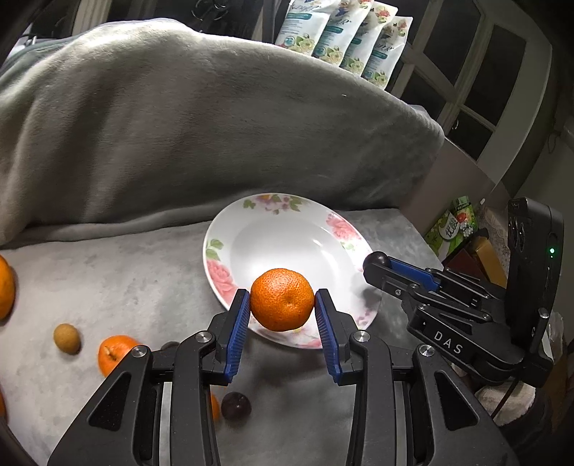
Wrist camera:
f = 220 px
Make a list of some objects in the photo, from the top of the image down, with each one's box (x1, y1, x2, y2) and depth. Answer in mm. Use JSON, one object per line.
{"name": "white floral plate", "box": [203, 193, 378, 348], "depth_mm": 231}
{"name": "green snack bag", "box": [452, 196, 478, 237], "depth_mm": 530}
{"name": "green snack bag", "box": [424, 210, 465, 261], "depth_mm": 586}
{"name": "dark purple grape", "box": [221, 392, 251, 421], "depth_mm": 112}

